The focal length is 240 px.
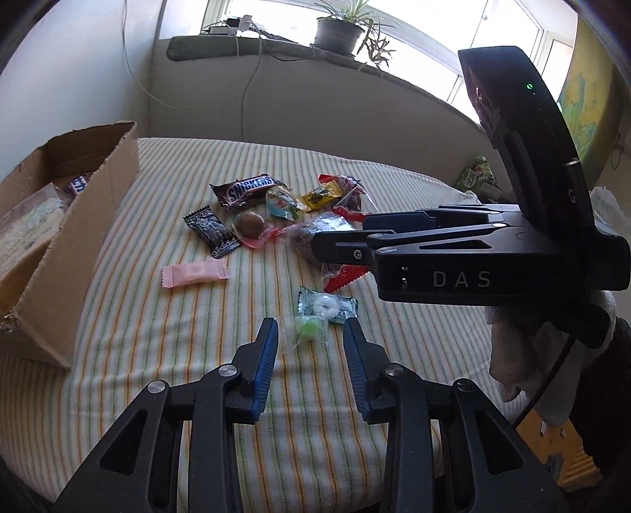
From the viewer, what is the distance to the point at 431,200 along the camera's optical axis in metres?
0.360

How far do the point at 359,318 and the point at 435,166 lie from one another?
874mm

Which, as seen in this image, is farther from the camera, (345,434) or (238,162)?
(238,162)

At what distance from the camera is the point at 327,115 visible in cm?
60.8

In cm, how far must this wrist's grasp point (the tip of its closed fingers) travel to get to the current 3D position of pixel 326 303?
4.1

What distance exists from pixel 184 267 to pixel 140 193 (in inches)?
4.92

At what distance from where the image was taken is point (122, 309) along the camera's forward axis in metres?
0.123

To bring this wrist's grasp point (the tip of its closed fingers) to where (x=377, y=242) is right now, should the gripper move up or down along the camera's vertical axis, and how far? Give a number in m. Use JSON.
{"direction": "up", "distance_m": 0.043}

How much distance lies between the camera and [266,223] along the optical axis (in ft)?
0.671

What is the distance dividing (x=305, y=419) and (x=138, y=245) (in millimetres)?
177

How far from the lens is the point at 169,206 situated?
0.199 meters

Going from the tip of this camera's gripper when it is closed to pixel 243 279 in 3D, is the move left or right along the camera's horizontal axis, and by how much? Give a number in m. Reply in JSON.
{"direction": "left", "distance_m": 0.048}

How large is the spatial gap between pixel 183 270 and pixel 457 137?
3.189 ft

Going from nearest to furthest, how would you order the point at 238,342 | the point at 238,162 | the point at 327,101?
the point at 238,342, the point at 238,162, the point at 327,101

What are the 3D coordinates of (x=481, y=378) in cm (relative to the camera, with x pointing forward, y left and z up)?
(15.9, -15.3, -10.4)

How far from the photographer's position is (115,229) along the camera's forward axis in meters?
0.163

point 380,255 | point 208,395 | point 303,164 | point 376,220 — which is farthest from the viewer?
point 303,164

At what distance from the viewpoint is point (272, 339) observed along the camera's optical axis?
10.4 cm

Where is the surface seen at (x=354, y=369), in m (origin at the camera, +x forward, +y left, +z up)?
(0.089, -0.018, -0.043)

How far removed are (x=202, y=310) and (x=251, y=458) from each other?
9.5 centimetres

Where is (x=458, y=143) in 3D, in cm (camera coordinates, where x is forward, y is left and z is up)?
(72.8, -56.8, 45.4)

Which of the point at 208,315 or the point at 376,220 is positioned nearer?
the point at 208,315

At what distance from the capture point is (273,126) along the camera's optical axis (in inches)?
23.94

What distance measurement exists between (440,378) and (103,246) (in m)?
0.293

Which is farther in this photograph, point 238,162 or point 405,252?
point 238,162

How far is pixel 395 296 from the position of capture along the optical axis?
0.085 metres

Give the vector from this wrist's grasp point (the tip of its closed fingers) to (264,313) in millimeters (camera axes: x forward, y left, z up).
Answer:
(25, 31, 1)
